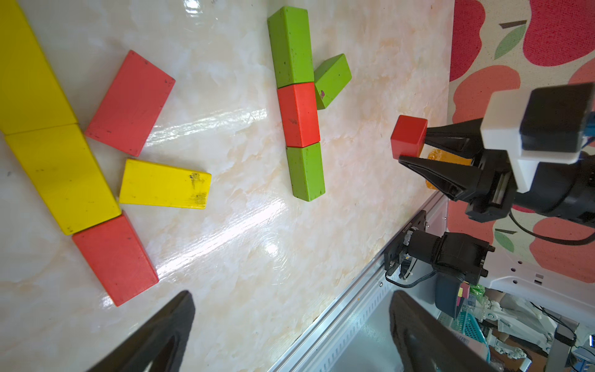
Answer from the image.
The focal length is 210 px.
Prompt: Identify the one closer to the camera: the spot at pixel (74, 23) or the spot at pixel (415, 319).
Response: the spot at pixel (415, 319)

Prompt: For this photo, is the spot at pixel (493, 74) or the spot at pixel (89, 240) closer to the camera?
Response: the spot at pixel (89, 240)

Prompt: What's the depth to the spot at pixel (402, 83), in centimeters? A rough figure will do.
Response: approx. 39 centimetres

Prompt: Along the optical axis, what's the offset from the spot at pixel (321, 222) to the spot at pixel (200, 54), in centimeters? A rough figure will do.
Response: approx. -13 centimetres

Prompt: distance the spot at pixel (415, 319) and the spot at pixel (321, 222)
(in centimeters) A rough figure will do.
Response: approx. 23 centimetres

